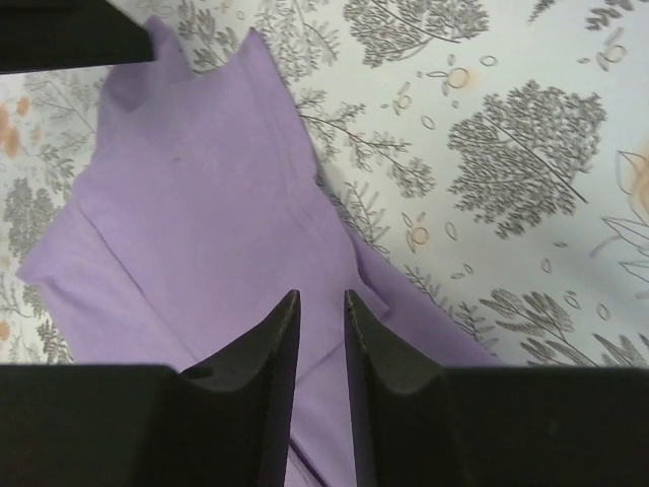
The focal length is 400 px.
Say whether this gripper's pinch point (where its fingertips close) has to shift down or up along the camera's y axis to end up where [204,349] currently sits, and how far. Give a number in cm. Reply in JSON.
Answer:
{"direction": "down", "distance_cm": 4.3}

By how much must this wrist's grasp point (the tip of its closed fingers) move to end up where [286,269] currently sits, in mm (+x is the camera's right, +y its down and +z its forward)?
(-19, -8, 63)

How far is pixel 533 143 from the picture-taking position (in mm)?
160

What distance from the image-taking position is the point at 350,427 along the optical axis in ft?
0.617

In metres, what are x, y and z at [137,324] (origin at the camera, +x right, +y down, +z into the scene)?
(-0.129, 0.052, 0.272)

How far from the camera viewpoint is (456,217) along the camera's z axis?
0.174 meters

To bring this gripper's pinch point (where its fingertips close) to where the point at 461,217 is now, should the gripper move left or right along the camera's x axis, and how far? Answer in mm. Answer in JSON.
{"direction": "right", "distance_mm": 61}

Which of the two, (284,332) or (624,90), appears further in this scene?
(624,90)

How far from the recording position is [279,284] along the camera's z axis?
0.213 meters

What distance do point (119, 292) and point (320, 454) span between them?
0.184 metres

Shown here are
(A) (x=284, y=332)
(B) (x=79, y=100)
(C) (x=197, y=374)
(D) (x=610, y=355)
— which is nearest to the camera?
(C) (x=197, y=374)

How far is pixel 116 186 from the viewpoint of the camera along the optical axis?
0.275 metres

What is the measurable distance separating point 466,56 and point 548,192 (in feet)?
0.230

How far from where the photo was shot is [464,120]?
6.84 inches

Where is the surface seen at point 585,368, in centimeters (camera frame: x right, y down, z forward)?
(2.3, 1.0, 3.4)

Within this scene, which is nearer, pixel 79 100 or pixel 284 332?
pixel 284 332

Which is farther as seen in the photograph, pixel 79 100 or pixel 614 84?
pixel 79 100

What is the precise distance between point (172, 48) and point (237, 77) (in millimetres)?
61

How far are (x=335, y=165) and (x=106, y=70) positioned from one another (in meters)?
0.233

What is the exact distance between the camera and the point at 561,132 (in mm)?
155

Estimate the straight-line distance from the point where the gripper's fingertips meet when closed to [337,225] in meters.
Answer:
0.055

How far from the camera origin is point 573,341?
0.491 ft

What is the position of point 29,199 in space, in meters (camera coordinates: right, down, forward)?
(-0.278, -0.046, 0.371)

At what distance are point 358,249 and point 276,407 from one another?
11.5 centimetres

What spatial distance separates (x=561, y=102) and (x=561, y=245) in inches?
2.21

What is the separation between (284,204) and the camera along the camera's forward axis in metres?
0.212

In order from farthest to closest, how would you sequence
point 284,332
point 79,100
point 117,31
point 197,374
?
point 79,100
point 117,31
point 284,332
point 197,374
